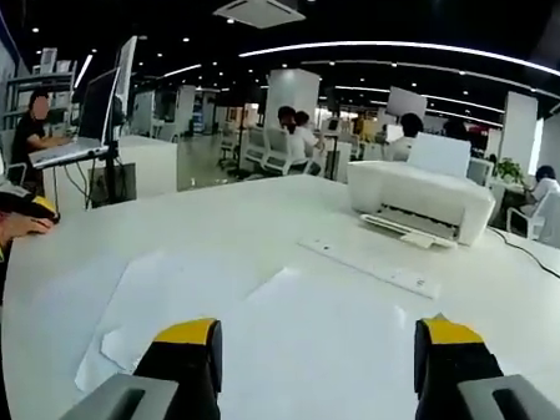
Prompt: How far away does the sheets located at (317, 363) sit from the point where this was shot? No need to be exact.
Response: About 25 cm

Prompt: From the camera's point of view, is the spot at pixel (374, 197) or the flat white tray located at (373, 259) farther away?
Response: The spot at pixel (374, 197)

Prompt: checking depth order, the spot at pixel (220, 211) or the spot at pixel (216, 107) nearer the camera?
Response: The spot at pixel (220, 211)

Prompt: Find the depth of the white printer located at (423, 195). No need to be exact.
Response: About 62 cm

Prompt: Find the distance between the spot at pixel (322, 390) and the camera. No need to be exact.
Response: About 21 cm

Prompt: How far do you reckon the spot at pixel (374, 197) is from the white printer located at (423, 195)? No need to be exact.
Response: About 15 cm

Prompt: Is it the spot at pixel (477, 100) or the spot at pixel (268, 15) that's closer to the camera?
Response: The spot at pixel (268, 15)

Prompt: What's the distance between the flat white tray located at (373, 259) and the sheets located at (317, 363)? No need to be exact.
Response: About 28 cm

